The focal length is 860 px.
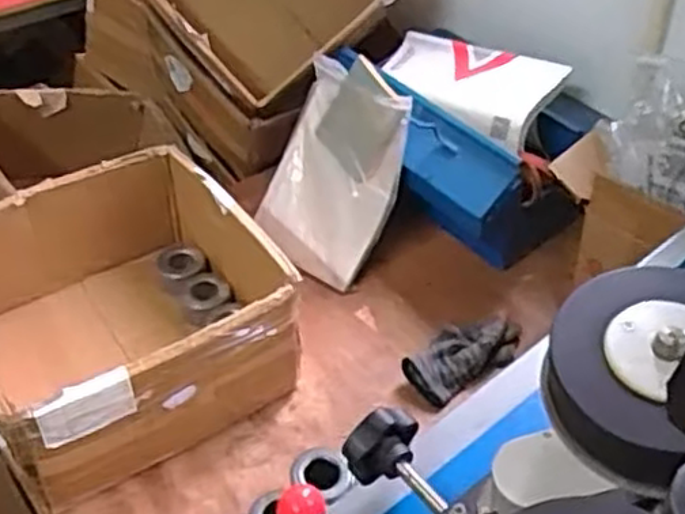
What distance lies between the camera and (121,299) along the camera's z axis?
1.126m

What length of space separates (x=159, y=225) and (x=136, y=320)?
13.2 cm

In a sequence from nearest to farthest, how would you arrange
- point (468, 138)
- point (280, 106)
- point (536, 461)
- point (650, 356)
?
point (650, 356)
point (536, 461)
point (468, 138)
point (280, 106)

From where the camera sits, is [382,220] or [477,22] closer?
[382,220]

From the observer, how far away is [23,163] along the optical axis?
1.390 meters

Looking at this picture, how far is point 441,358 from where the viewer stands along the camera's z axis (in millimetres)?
1037

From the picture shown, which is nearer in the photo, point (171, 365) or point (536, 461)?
point (536, 461)

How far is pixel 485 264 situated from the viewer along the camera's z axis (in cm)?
114.9

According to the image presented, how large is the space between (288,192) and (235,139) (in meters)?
0.151

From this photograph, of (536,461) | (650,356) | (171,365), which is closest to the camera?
(650,356)

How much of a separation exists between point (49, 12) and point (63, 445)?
3.828ft

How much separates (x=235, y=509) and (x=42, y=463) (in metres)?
0.208

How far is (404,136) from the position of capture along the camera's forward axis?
1088 millimetres

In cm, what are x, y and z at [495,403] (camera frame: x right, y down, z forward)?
(13.2, 12.5, 74.7)

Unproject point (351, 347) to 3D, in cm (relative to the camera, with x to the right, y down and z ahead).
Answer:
(1.1, 11.2, 108.8)

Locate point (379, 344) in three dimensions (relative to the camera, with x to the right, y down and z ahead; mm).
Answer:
(48, 109, 1094)

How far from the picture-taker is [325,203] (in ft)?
3.845

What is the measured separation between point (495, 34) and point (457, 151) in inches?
13.15

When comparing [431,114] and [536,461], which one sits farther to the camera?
[431,114]

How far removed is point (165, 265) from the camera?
115.5 cm

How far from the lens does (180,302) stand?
1109 millimetres

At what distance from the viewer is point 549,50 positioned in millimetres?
1281

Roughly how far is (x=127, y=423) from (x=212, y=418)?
0.353 feet
